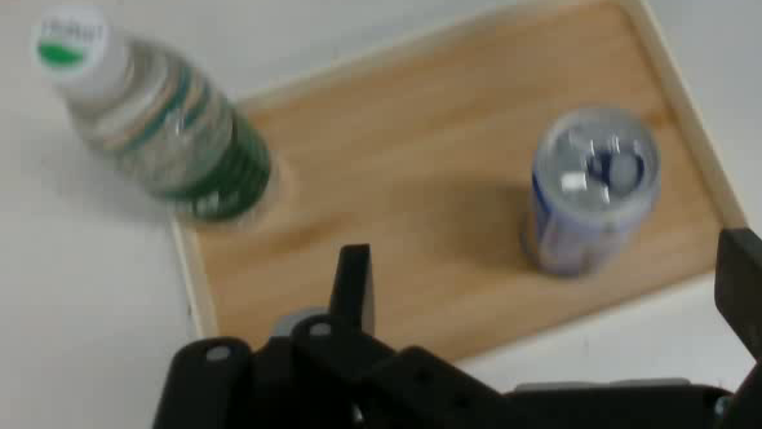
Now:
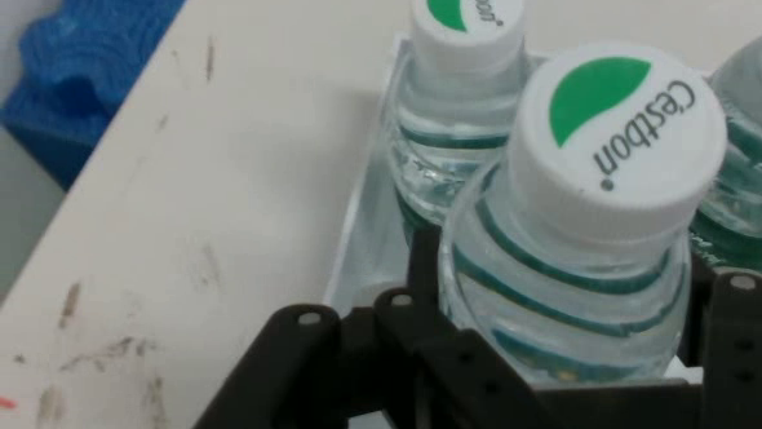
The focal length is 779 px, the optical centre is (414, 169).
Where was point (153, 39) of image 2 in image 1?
out of view
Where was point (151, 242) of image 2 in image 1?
out of view
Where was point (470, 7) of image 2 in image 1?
out of view
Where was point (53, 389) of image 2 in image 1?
out of view
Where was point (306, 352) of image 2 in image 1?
on the gripper
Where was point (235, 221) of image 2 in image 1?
out of view
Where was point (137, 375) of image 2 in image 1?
out of view
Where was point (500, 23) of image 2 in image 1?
out of view
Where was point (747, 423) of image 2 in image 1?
on the gripper
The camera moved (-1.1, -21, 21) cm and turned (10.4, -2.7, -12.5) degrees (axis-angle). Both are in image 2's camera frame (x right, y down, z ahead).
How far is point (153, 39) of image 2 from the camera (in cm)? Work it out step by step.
Same point in image 1: out of view, so can't triangulate
Depth by eye ≈ 50.2 cm
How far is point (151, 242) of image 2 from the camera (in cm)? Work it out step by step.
Same point in image 1: out of view, so can't triangulate
Depth by eye ≈ 38.8 cm
